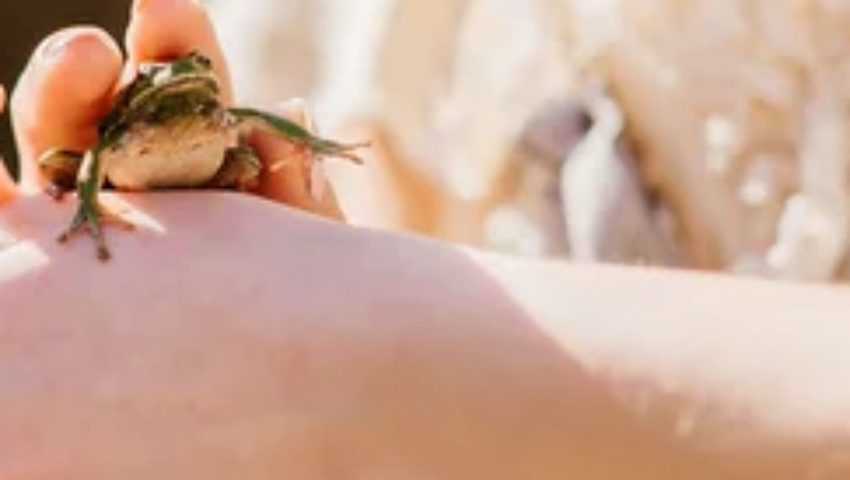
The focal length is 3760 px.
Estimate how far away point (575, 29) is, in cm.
100.4
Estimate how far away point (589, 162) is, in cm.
99.1
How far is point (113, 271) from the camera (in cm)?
71.4
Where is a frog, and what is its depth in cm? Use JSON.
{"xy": [169, 145], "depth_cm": 73.5}
